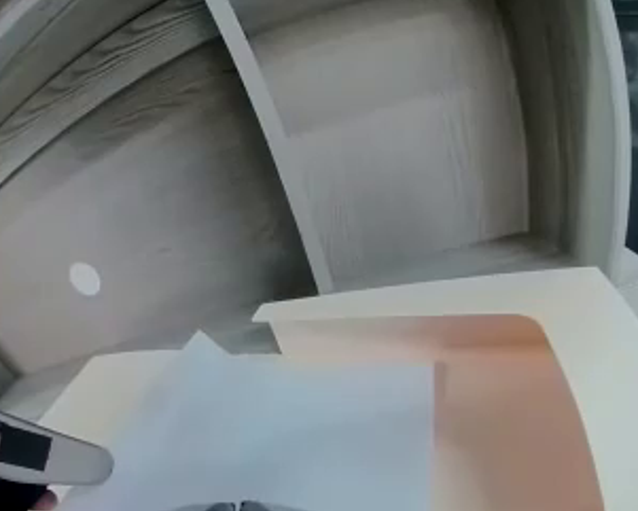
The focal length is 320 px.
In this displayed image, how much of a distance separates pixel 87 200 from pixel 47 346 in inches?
10.99

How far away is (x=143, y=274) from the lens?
0.366 m

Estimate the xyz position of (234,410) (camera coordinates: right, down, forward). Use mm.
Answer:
(-60, 114, 212)

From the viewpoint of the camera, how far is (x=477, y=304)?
0.184 metres

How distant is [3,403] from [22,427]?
18.21 inches

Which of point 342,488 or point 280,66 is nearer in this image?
point 342,488

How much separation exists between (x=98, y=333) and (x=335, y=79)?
443mm

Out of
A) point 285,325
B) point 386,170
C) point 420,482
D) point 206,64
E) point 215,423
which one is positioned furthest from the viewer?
point 386,170

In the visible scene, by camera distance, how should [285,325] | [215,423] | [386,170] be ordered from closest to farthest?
1. [215,423]
2. [285,325]
3. [386,170]

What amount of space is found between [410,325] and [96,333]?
431 millimetres

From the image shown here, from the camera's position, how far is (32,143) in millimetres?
281

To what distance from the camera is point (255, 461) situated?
0.171 meters

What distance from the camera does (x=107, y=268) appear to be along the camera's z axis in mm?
358

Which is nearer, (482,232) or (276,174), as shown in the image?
(276,174)

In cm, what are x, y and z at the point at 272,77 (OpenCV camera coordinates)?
(-3.7, -17.2, 30.4)

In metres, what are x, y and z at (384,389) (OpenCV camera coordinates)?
(0.047, 0.087, 0.205)

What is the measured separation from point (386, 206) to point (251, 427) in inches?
10.45

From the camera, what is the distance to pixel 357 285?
37.2cm

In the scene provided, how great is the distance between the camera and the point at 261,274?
37.7 centimetres

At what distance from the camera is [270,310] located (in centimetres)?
24.5

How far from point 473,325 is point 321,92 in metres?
0.247

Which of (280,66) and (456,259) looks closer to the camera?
(280,66)

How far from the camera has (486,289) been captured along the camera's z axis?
7.62 inches
